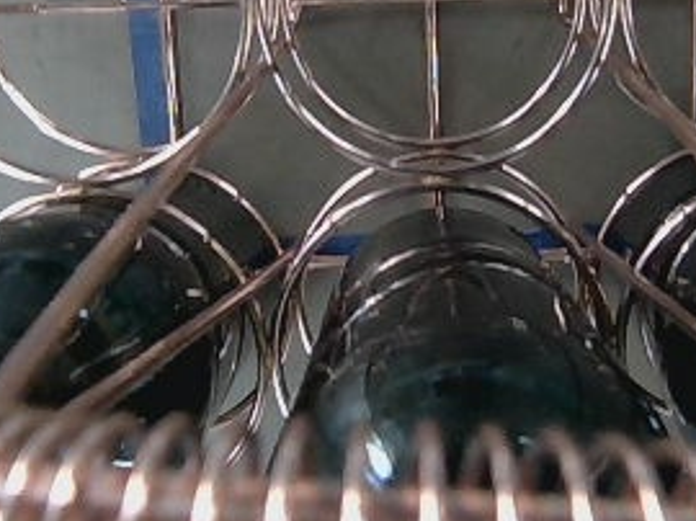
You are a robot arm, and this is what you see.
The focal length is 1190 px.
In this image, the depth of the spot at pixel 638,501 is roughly 10.5 centimetres.
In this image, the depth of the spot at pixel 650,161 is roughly 39.8 centimetres.
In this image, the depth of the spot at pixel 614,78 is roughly 39.1 centimetres.
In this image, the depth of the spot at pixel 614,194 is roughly 40.2 centimetres.
